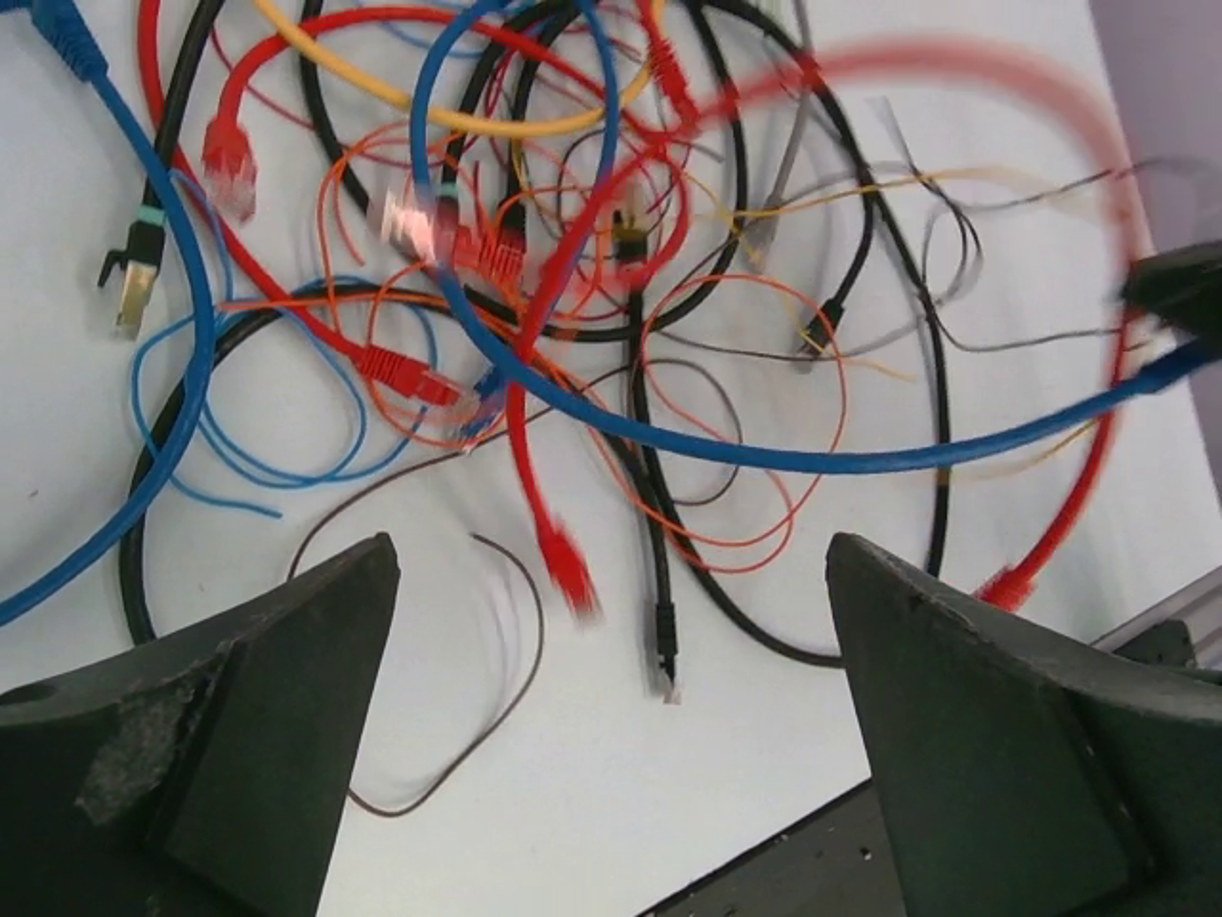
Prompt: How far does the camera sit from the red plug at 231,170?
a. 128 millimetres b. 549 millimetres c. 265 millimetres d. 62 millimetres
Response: c. 265 millimetres

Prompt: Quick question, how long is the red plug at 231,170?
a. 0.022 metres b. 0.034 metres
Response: b. 0.034 metres

